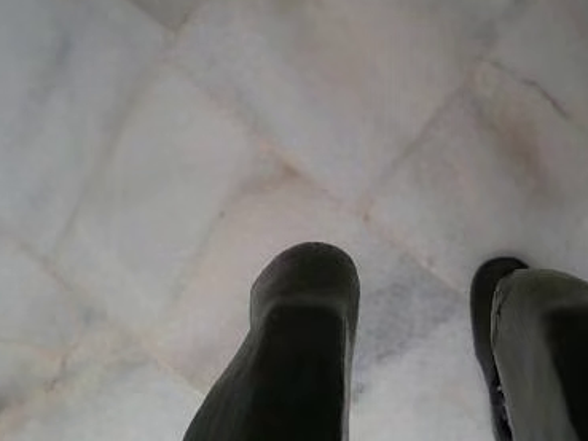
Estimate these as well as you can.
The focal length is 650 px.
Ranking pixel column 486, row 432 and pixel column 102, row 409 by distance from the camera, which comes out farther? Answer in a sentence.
Pixel column 102, row 409 is further.

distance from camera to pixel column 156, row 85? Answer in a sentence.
Pixel column 156, row 85 sits about 71 cm away.

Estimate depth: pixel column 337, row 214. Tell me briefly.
66 cm or so.

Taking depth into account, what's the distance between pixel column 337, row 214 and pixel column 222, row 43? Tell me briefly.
22 cm or so.

